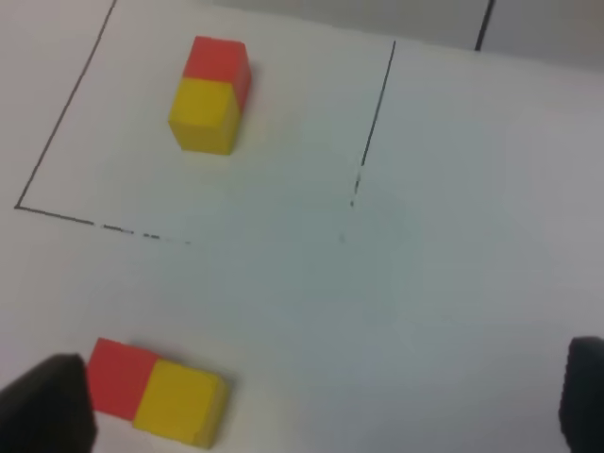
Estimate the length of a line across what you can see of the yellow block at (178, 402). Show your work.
Actual size ≈ 5.2 cm
Edges: (145, 391), (221, 416)
Size in the image = sqrt((221 - 145)^2 + (416 - 391)^2) = 80 px
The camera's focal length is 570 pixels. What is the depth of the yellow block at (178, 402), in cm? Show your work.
Depth = focal length * actual size / size in the image = 570 * 5.2 / 80 = 37.0 cm
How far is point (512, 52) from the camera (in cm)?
51.2
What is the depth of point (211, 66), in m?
0.48
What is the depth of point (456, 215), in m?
0.45
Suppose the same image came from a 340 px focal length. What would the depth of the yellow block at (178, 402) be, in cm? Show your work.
Depth = focal length * actual size / size in the image = 340 * 5.2 / 80 = 22.1 cm
